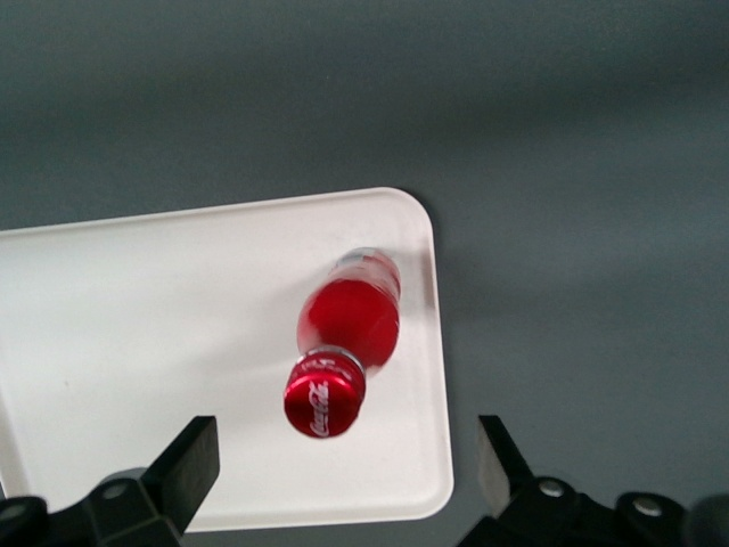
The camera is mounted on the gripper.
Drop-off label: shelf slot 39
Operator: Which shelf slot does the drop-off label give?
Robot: The label gives shelf slot 39.
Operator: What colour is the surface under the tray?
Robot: Dark grey, slightly greenish
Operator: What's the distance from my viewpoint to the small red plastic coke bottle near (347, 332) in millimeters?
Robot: 184
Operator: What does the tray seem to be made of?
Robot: The tray seems to be made of smooth, hard plastic.
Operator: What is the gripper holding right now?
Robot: The gripper isn't holding anything; its jaws are open and empty.
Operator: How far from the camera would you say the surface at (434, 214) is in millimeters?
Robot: 312
